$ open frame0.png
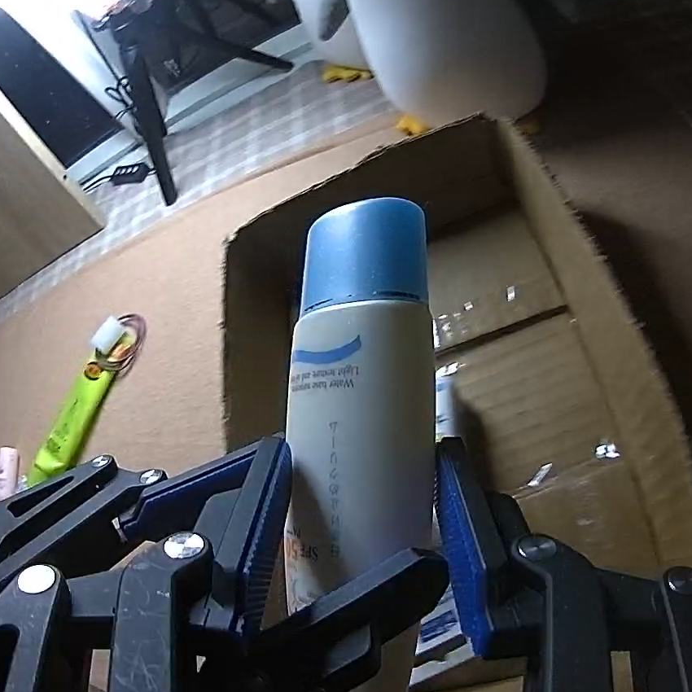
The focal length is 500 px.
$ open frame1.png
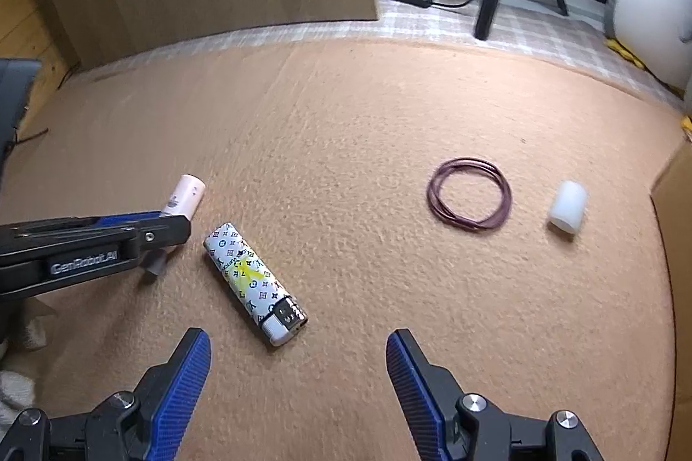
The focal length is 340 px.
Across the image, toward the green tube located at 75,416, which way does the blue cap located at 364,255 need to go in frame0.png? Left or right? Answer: Left
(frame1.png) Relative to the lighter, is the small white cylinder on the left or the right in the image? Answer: Right
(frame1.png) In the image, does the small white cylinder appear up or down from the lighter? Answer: Up
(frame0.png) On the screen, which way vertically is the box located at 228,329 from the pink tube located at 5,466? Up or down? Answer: Up
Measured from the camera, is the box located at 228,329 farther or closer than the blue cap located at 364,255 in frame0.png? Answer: Farther
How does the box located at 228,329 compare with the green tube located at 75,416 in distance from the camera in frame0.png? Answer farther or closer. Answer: Closer
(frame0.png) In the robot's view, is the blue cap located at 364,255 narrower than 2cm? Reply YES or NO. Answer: NO
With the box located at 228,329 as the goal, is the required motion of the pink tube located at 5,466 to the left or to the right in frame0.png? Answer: Right
